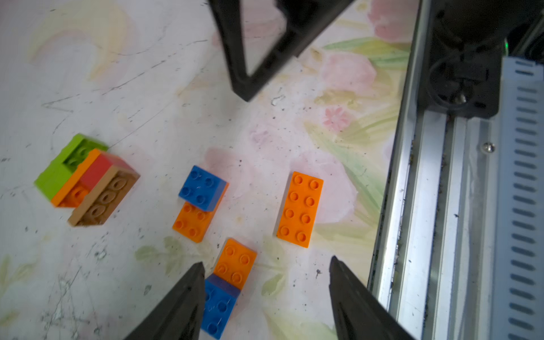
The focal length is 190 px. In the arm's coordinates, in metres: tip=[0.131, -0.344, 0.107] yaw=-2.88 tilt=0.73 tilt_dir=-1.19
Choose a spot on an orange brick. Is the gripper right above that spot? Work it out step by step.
Orange brick: pixel (193, 221)
Where the gripper would land: (279, 246)
Gap right in the image ≈ -0.086 m
Gap up in the image ≈ 0.022 m
Image right, in the arm's axes = (cos(yaw), sin(yaw)) = (cos(-2.88), sin(-2.88)) = (-0.966, -0.259)
Image up, in the arm's axes = (-sin(yaw), cos(yaw)) = (0.259, -0.966)
Move = gap right * image right + gap up * image up = -0.086 * (-0.966, -0.259) + 0.022 * (0.259, -0.966) = (0.089, 0.001) m
Target = tip + move = (0.131, -0.344) + (0.089, 0.001) = (0.220, -0.343) m
Length of the move = sqrt(0.089^2 + 0.001^2) = 0.089 m
Lined up (within 0.02 m)? 0.089 >= 0.02, so no
